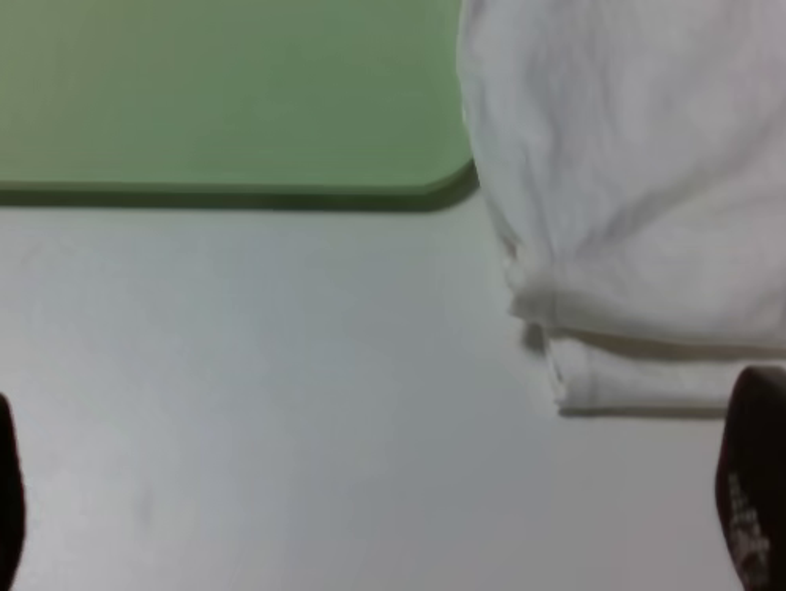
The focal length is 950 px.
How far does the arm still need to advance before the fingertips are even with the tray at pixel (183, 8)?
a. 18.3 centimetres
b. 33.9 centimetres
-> b
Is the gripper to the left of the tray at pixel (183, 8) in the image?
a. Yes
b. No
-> b
